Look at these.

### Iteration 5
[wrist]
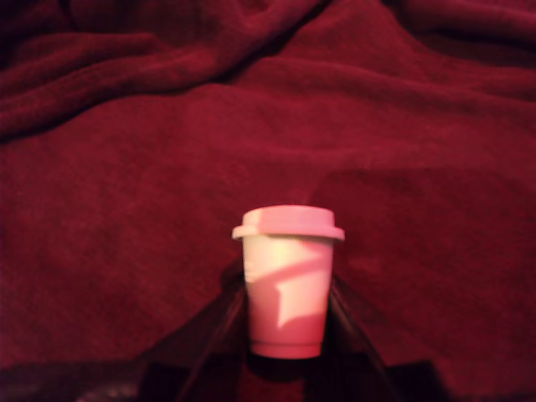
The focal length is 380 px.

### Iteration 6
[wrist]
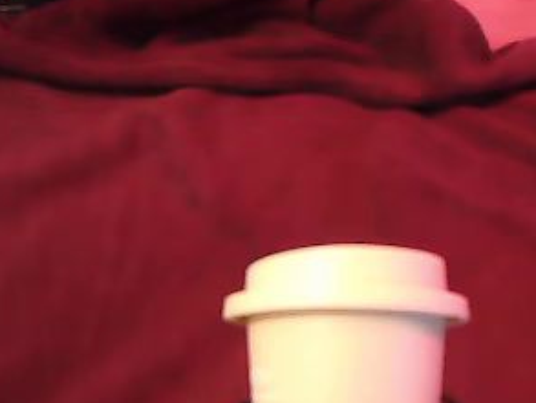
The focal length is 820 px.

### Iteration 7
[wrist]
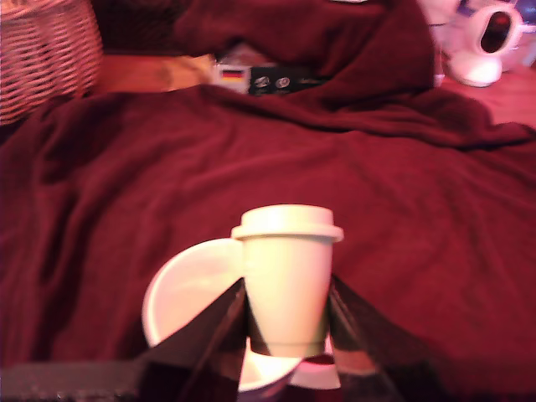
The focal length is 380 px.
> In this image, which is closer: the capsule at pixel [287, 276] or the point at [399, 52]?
capsule at pixel [287, 276]
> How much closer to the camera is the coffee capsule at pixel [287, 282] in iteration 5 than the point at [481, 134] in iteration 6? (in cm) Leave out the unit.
33.8
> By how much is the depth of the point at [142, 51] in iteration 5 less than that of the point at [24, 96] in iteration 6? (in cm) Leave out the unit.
22.0
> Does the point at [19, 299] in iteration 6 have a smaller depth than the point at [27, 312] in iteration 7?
No
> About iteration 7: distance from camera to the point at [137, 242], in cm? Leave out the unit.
29.8
